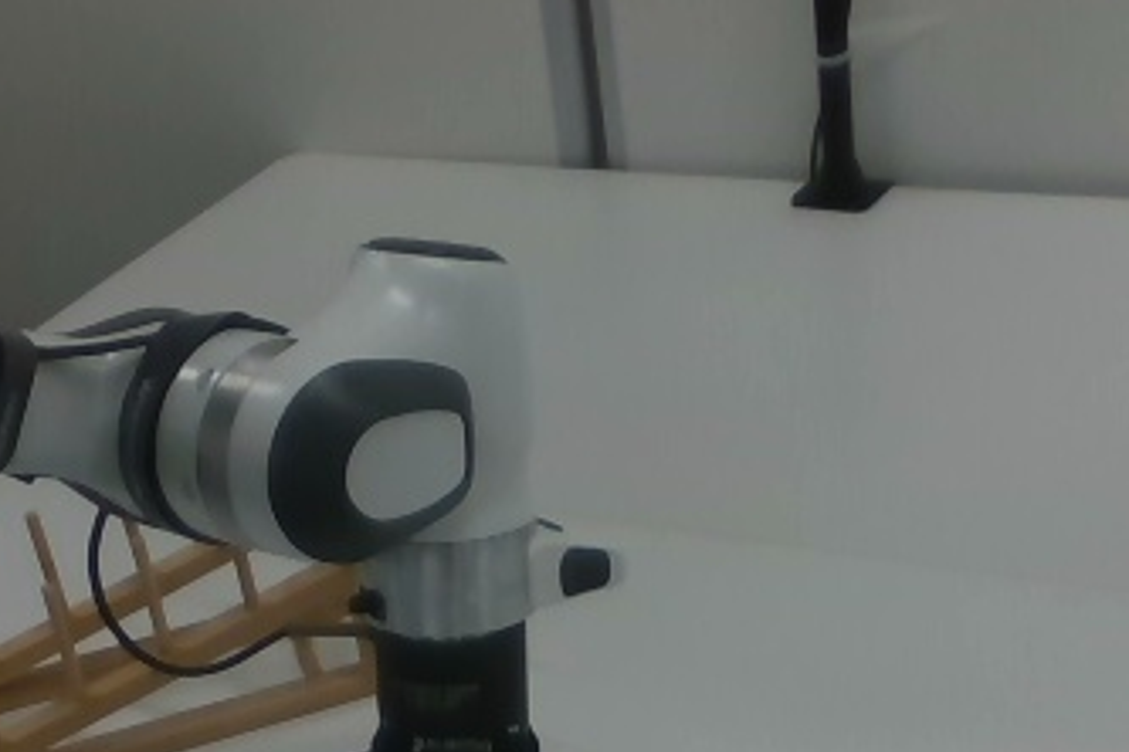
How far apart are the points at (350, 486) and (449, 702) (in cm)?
15.5
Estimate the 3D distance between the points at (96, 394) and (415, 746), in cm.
23.7
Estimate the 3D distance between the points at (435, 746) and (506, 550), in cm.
11.6
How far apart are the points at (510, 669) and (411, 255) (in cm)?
20.6
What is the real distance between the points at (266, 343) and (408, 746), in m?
0.231
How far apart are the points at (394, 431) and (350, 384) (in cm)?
2.8
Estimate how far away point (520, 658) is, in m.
0.997
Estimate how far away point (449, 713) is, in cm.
97.7
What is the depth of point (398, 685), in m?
0.981
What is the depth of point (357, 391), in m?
0.858
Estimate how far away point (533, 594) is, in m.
0.977
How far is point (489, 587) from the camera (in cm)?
95.6
